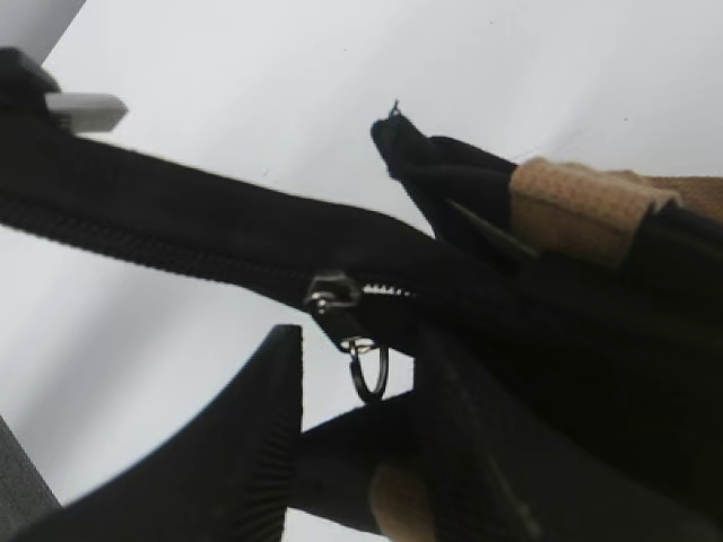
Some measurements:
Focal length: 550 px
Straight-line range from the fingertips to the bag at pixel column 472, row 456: 50 millimeters.
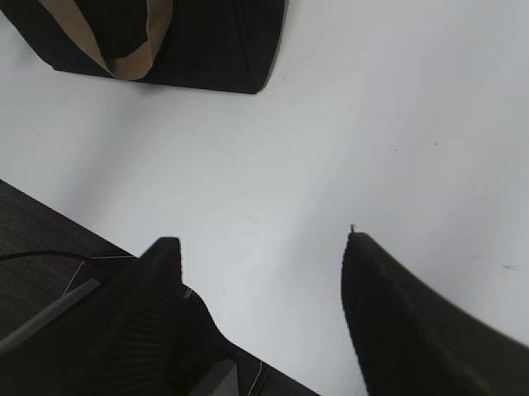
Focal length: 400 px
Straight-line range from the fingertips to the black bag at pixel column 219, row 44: 280 millimeters.
